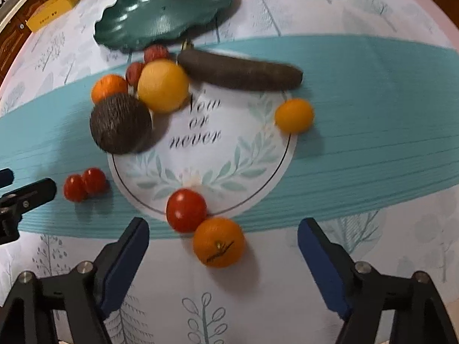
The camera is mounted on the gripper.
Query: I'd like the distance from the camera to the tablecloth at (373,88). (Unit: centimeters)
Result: about 21.8 cm
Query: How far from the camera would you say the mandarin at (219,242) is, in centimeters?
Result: about 15.3 cm
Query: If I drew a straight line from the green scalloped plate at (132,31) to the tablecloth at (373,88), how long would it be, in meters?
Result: about 0.350 m
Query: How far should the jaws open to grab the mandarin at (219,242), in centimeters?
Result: about 3.9 cm
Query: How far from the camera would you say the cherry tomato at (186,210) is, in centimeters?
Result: about 17.3 cm
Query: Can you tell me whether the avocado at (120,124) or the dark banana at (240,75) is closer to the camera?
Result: the avocado
